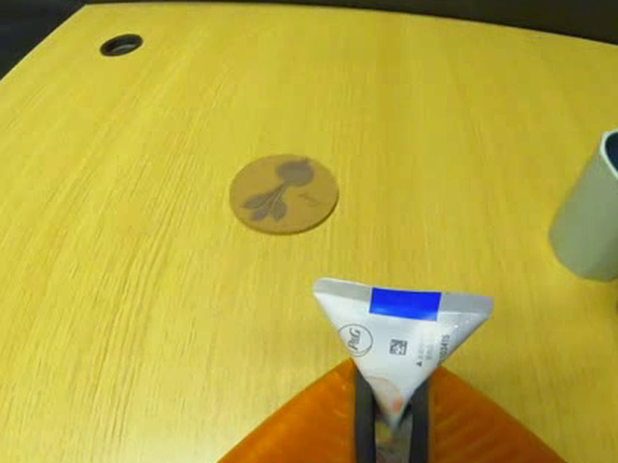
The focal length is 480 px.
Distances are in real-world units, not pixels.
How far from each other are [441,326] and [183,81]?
17.00 inches

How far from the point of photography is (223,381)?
0.266 meters

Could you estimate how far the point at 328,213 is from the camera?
1.141 ft

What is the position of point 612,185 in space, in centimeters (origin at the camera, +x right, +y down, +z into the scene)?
(18.2, -2.8, 24.2)

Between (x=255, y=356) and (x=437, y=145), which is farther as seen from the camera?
(x=437, y=145)

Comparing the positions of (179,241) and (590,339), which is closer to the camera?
(590,339)

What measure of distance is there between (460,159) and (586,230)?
142mm

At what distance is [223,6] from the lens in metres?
0.577

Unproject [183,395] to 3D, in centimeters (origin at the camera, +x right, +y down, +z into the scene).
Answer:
(-7.7, 11.1, 26.0)

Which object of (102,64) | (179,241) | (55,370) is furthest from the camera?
(102,64)

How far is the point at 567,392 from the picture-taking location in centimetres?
25.0

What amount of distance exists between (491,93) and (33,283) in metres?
0.475

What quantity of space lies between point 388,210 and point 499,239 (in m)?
0.088

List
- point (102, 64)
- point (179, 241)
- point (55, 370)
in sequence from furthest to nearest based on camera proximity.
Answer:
point (102, 64) > point (179, 241) > point (55, 370)

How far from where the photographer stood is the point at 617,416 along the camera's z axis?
0.770 feet

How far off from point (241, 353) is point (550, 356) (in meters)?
0.195

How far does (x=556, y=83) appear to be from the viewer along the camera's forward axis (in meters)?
0.475

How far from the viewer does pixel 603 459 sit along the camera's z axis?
0.711 ft

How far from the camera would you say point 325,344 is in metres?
0.284

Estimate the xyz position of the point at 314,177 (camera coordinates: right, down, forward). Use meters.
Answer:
(0.004, -0.048, 0.372)

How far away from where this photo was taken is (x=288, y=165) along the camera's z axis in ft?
1.254

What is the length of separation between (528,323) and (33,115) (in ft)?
1.648
